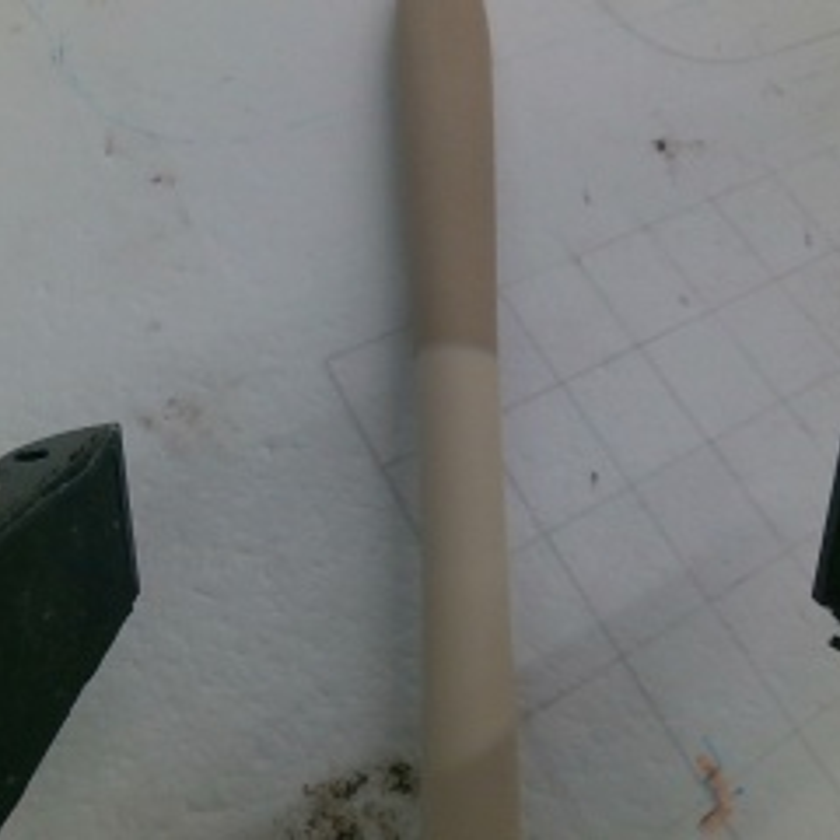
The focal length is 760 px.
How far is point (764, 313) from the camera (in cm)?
16.1
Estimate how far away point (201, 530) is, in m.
0.127
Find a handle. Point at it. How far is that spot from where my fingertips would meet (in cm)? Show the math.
Where the fingertips would meet: at (464, 470), depth ≈ 11.4 cm
Handle: at (456, 421), depth ≈ 13.9 cm
Forward = object depth - fingertip depth = 13.9 - 11.4 = 2.5 cm
Right of the fingertips ≈ 0.1 cm
Down from the fingertips ≈ -0.7 cm
Straight-line distance = √(forward² + right² + down²) = √(2.5² + 0.1² + (-0.7)²) = 2.6 cm
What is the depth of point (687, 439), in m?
0.145
